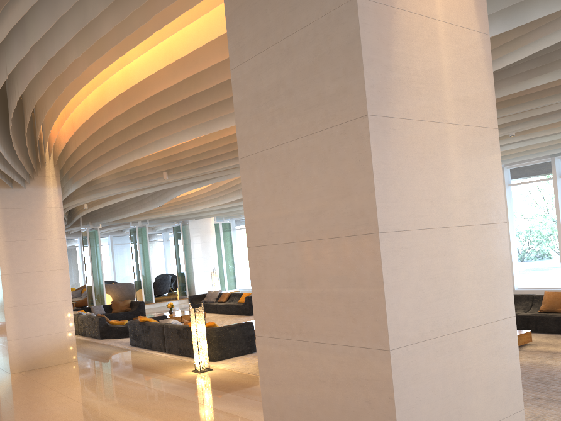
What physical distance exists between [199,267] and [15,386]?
14747 millimetres

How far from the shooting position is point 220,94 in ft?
22.1

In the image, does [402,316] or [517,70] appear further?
[517,70]

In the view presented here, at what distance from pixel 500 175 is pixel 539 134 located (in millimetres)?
7661

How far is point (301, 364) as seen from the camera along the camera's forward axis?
348cm

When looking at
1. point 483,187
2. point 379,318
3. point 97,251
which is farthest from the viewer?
point 97,251

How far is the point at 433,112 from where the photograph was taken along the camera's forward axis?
333cm

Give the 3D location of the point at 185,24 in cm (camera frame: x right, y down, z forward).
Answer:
(-88, -172, 536)

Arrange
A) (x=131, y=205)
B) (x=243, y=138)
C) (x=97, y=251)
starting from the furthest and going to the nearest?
(x=97, y=251) > (x=131, y=205) > (x=243, y=138)

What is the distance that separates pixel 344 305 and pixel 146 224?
20820 millimetres

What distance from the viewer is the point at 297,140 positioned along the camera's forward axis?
3.45 metres

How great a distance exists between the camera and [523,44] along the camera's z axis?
18.1 ft

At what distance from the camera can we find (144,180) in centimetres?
1200

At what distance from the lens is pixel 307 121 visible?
3.37 m

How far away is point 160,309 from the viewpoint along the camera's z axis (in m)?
21.4

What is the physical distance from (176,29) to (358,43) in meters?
2.96

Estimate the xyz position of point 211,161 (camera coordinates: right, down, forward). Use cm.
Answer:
(-130, -92, 1062)

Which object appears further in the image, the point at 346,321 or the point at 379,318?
the point at 346,321

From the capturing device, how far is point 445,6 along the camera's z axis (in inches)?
138

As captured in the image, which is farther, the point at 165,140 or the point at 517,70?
the point at 165,140

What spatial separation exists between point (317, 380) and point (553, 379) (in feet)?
14.3

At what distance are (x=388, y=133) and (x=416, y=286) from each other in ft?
2.81

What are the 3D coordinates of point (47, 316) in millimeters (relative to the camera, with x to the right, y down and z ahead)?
(-4585, 2091, 10899)
